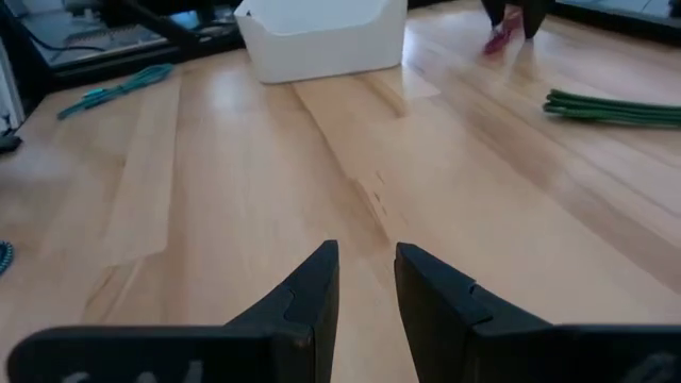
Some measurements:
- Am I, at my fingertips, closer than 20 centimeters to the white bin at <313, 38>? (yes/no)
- no
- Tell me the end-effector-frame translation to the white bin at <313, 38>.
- 3.8 centimeters left, 8.3 centimeters up and 31.7 centimeters forward
